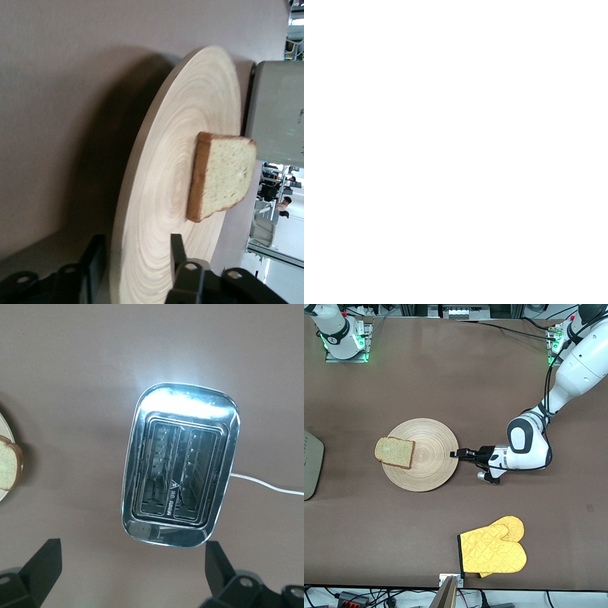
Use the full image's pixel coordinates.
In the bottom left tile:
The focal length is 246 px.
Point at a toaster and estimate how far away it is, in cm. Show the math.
Position in the image: (181, 472)
Edge pixels: (162, 545), (193, 385)
Size in pixels = sqrt((193 - 162)^2 + (545 - 385)^2) = 163 px
Actual size: about 24.8 cm
Depth = focal length * actual size / size in pixels = 246 * 24.8 / 163 = 37.4 cm
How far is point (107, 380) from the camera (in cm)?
51.0
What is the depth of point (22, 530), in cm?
59.5
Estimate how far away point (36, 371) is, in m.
0.509
